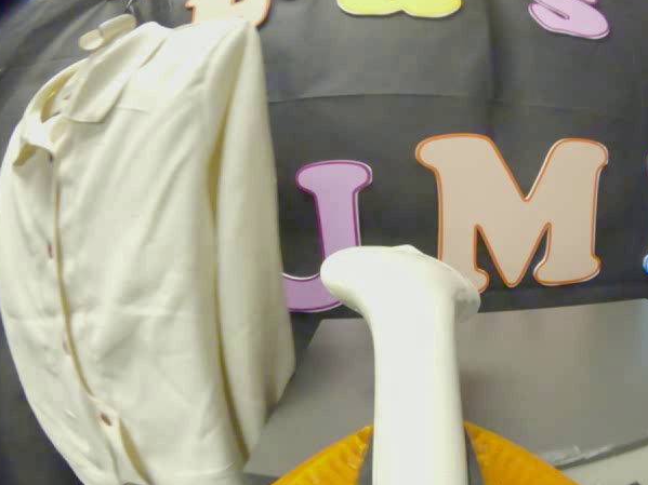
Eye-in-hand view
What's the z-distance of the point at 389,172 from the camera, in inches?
approximately 21.3 inches

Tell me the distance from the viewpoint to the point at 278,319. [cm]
approximately 30.5 centimetres

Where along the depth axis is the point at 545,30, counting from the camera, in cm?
approximately 45.8 centimetres

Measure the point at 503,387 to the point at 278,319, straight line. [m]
approximately 0.208 metres

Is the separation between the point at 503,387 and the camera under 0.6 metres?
yep

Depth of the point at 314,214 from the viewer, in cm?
approximately 57.5 centimetres

